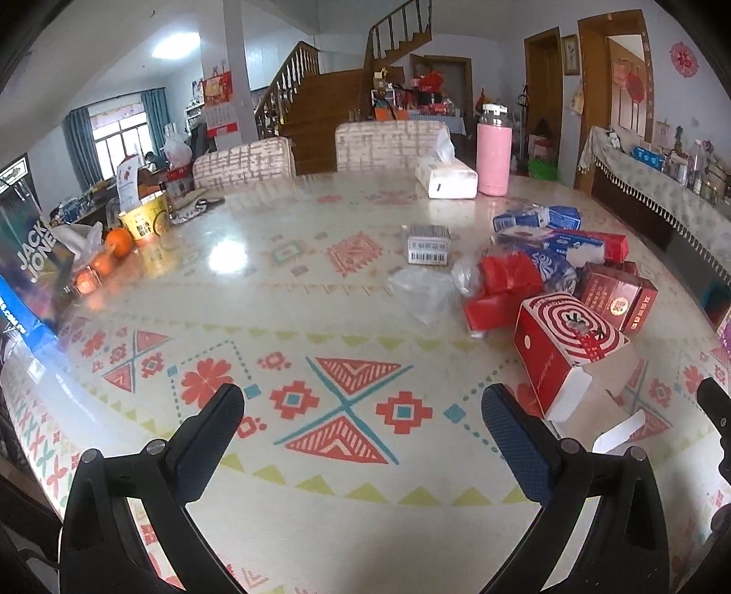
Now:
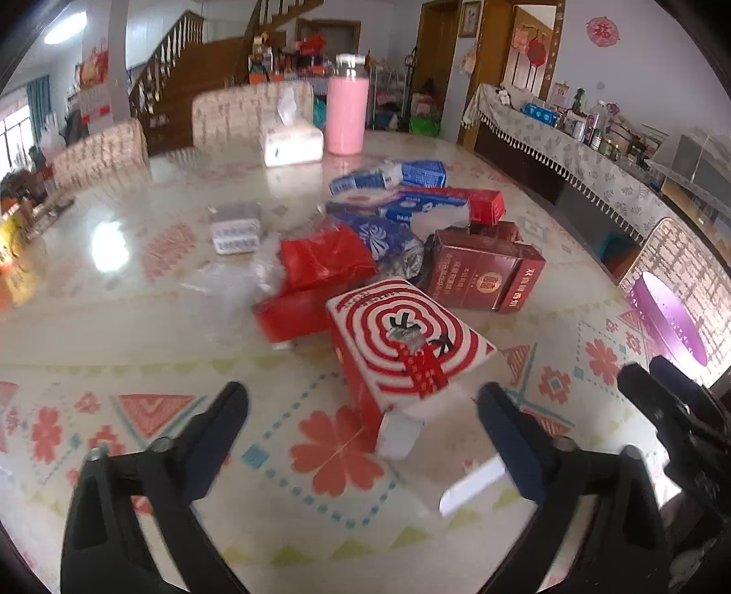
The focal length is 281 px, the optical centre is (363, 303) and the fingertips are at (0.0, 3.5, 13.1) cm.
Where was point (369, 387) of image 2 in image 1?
[561, 351]
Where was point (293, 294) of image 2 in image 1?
[488, 297]
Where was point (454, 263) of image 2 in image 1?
[598, 287]
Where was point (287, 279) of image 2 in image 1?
[485, 286]
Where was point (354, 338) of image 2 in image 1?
[546, 323]
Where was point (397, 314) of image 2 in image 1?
[570, 313]
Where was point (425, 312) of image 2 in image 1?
[586, 314]
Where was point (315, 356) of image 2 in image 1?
[500, 346]
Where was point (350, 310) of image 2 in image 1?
[540, 307]
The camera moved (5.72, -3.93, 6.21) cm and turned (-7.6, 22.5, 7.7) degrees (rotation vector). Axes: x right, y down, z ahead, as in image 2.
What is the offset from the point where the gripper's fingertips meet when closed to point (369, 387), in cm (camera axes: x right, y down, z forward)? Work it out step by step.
Match in image 1: (561, 351)
Lens distortion: large, but it mostly cancels out here
With the camera's turn undone = (561, 351) rotated by (7.6, -22.5, -7.7) degrees = (427, 293)
Parallax in y = 293 - 387 = -94 px
Pixels from centre = 293 - 303 = -10 px
Depth = (focal length · move down - pixels from centre · move ahead) / parallax = (281 · (-3.93) - (-10) · 6.21) / (-94) = (-1104.33 - (-62.1)) / (-94) = -1042.23 / (-94) = 11.1 cm
Right of the camera = (x - centre x) · depth / focal length = (369 - 363) · 11.1 / 281 = 0.2 cm
Down from the camera = (y - centre y) · depth / focal length = (387 - 303) · 11.1 / 281 = 3.3 cm
Offset = (right, down, depth) - fingertips = (0.2, 3.3, 11.1) - (0.0, 3.5, 13.1) = (0.2, -0.2, -2.0) cm
Would closing now pinch that exact spot? yes
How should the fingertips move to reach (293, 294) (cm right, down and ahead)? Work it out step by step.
Match in image 1: (488, 297)
Lens distortion: too large to triangulate
Estimated depth ≈ 17.9 cm
Right of the camera = (x - centre x) · depth / focal length = (293 - 363) · 17.9 / 281 = -4.5 cm
Down from the camera = (y - centre y) · depth / focal length = (294 - 303) · 17.9 / 281 = -0.6 cm
Offset = (right, down, depth) - fingertips = (-4.5, -0.6, 17.9) - (0.0, 3.5, 13.1) = (-4.5, -4.1, 4.8) cm
Would closing now pinch that exact spot? no
